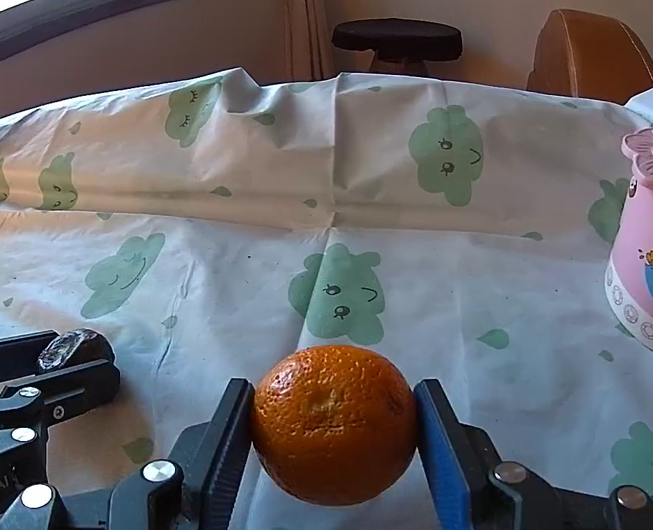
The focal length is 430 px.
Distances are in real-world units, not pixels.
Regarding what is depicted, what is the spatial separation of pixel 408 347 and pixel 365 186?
0.105m

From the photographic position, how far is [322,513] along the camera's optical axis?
120 mm

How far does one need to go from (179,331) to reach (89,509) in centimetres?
12.2

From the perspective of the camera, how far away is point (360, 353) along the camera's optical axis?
0.113 m

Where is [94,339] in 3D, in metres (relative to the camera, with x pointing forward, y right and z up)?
(0.161, -0.099, -0.031)

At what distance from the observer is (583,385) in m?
0.151

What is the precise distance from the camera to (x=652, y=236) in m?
0.144

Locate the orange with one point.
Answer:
(333, 423)

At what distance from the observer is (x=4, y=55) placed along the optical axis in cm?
87.5

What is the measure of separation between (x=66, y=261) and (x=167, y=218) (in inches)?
2.86

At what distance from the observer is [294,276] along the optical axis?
211mm

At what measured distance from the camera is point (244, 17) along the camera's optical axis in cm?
174.4

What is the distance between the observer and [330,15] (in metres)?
2.165

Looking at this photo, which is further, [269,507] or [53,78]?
[53,78]

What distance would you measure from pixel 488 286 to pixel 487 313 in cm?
1.9

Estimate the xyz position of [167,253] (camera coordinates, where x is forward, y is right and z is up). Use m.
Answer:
(0.229, -0.090, 0.007)

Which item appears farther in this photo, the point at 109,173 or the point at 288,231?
the point at 109,173

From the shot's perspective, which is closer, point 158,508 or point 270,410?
point 158,508
